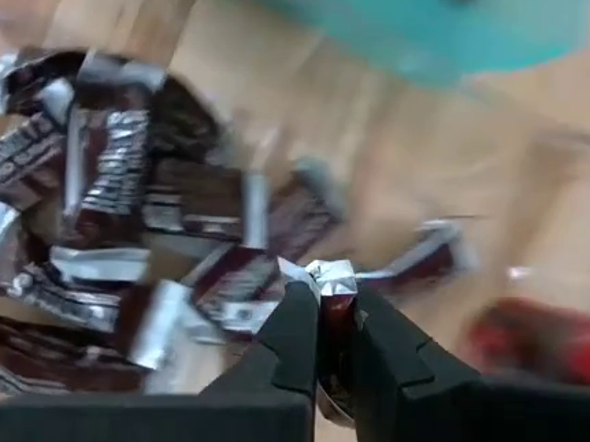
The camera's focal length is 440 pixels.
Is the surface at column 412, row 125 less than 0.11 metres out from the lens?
no
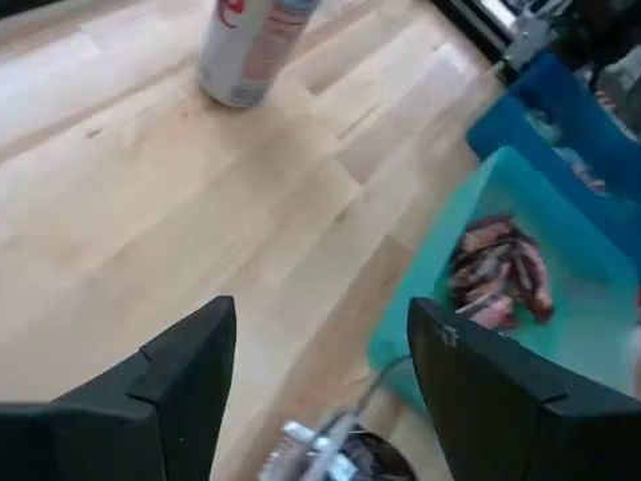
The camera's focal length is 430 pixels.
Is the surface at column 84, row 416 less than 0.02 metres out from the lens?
no
